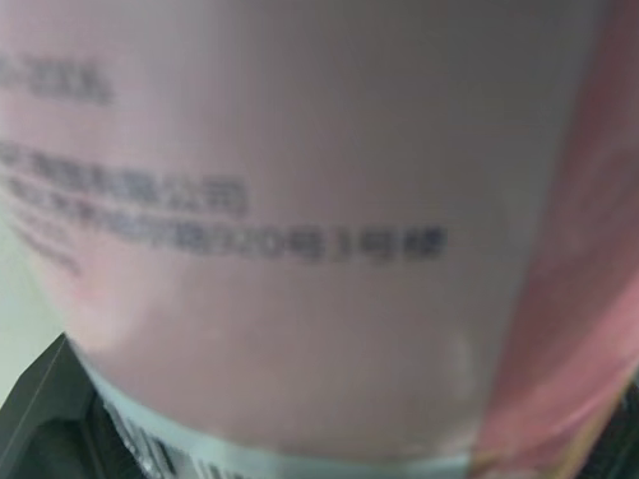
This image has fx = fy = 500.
Prompt: Please tell me the depth of the spot at (526, 129) as seen from the camera. Reply in plain English.
Response: It's about 1.6 in away.

Prompt: What's the distance from my viewpoint to the spot at (114, 266)? Reply in plain English.
Response: About 1.9 in.

Prompt: Please tell me the depth of the spot at (399, 4) as seen from the camera. Reply in plain English.
Response: About 1.4 in from the camera.

Prompt: What is the depth value of the spot at (61, 65)? Reply in plain English.
Response: Approximately 1.6 in.

Prompt: Checking: how far is the spot at (83, 381) from the spot at (61, 65)? Reply in plain English.
Response: They're about 1.6 in apart.

Prompt: Could you estimate how far the spot at (223, 270) is from the camera? Reply in plain English.
Response: I'd estimate 1.8 in.

Prompt: Hey, which is nearer the camera, the spot at (83, 381) or the spot at (430, 149)? Reply in plain English.
Response: I'd say the spot at (430, 149).

